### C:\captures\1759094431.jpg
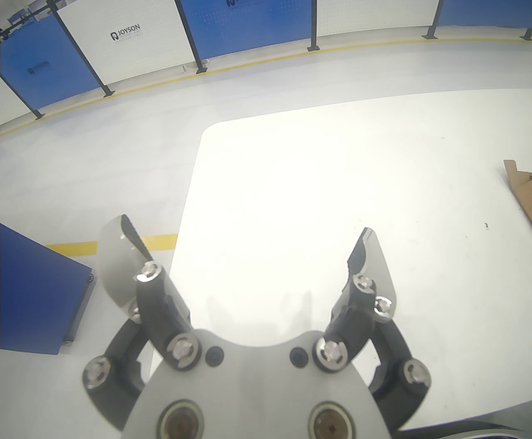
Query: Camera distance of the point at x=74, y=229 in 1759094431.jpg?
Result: 1.44m.
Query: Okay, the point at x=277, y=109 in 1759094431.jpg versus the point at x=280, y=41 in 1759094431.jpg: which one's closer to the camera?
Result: The point at x=277, y=109 in 1759094431.jpg.
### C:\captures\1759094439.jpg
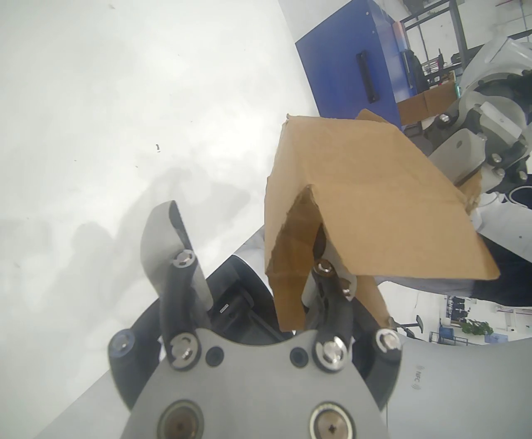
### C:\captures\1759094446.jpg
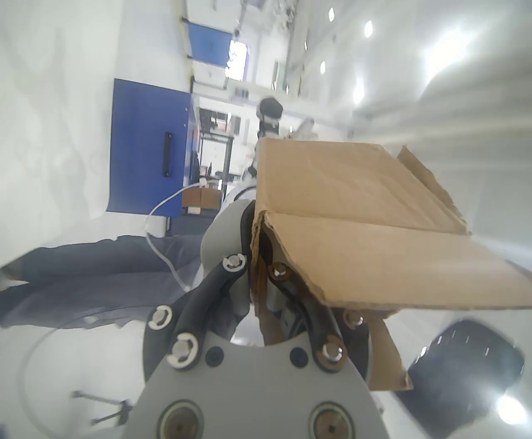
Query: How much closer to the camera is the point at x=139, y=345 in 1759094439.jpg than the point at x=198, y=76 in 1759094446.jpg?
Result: 5.89m.
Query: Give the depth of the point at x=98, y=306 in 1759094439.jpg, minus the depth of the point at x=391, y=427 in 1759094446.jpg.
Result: -0.04m.
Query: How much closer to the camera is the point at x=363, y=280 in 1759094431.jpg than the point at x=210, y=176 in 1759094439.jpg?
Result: 0.26m.
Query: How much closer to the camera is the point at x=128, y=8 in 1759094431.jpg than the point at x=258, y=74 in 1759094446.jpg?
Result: 4.25m.
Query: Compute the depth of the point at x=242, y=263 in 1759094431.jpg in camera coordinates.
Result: 0.30m.
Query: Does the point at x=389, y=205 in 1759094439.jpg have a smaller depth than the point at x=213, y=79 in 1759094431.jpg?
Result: Yes.
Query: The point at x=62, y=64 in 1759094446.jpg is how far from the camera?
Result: 0.30m.
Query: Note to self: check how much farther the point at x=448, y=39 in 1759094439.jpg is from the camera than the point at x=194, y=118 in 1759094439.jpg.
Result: 3.17m.
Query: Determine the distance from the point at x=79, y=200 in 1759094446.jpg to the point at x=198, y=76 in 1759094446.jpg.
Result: 7.18m.
